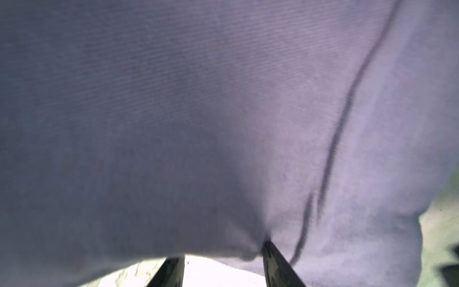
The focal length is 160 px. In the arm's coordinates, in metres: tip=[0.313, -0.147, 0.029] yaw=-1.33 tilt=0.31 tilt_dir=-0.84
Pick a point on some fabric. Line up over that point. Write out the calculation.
Fabric: pixel (325, 103)
Spot straight below the gripper: (223, 245)
Offset right in the picture ≈ 0.044 m
Offset up in the picture ≈ 0.075 m
Picture right, in the arm's axes = (cos(yaw), sin(yaw)) = (cos(-1.33), sin(-1.33)) = (0.238, -0.971)
Picture up, in the arm's axes = (-sin(yaw), cos(yaw)) = (0.971, 0.238)
Move = offset right × picture right + offset up × picture up = 0.044 × (0.238, -0.971) + 0.075 × (0.971, 0.238) = (0.083, -0.025) m
Goal = tip + move = (0.313, -0.147) + (0.083, -0.025) = (0.396, -0.172) m
Distance to move = √(0.083² + (-0.025)²) = 0.087 m
Lined up before the move (within 0.02 m)? 0.087 ≥ 0.02, so no
